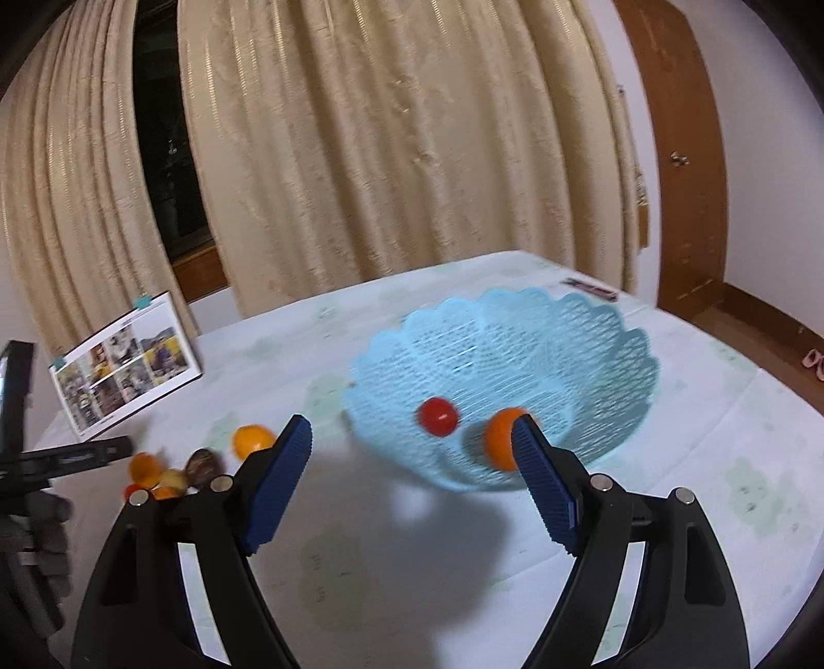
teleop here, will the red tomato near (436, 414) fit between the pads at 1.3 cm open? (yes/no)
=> no
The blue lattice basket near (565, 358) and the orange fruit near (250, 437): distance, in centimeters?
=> Best guess: 26.5 cm.
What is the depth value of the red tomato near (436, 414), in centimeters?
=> It's 21.4 cm away.
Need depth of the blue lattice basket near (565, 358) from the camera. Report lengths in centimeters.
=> It's roughly 24.5 cm from the lens.
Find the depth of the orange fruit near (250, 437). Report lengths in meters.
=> The orange fruit near (250, 437) sits about 0.219 m away.
